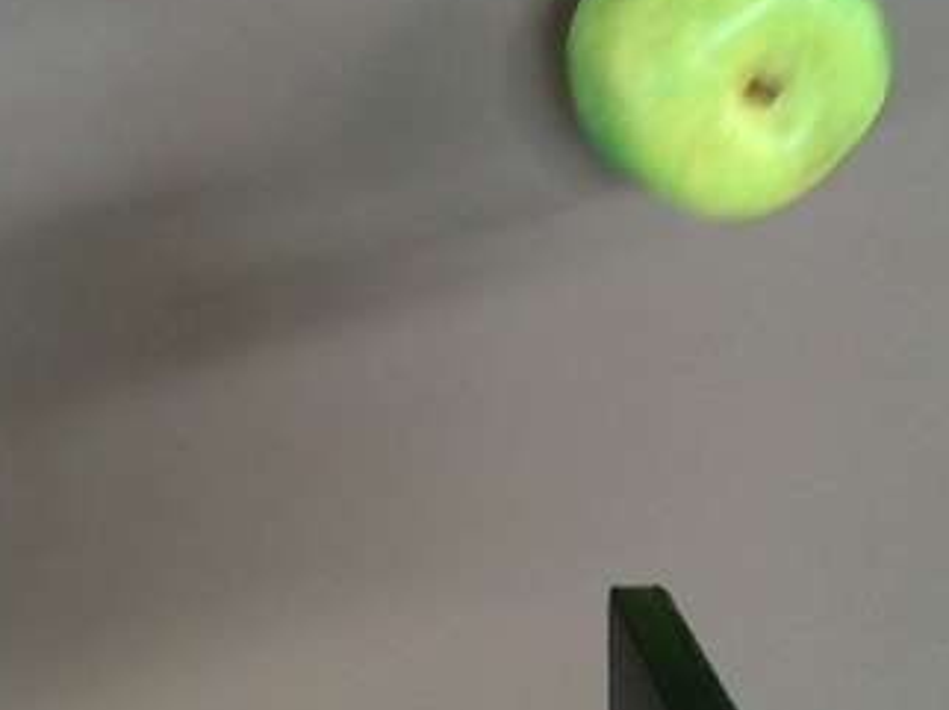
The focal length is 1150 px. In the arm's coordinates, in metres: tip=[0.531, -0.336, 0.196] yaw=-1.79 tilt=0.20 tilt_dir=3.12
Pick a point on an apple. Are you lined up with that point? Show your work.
Apple: at (726, 42)
Spot straight below the gripper: (280, 184)
Offset right in the image: about 0.113 m
Offset up in the image: about 0.055 m
Image right, in the arm's axes = (cos(yaw), sin(yaw)) = (cos(-1.79), sin(-1.79)) = (-0.217, -0.976)
Image up, in the arm's axes = (-sin(yaw), cos(yaw)) = (0.976, -0.217)
Move = offset right * image right + offset up * image up = 0.113 * (-0.217, -0.976) + 0.055 * (0.976, -0.217) = (0.029, -0.122) m
New position = tip + move = (0.531, -0.336) + (0.029, -0.122) = (0.560, -0.458) m
Length of the move = sqrt(0.029^2 + (-0.122)^2) = 0.125 m
Lined up (within 0.02 m)? 0.125 >= 0.02, so no
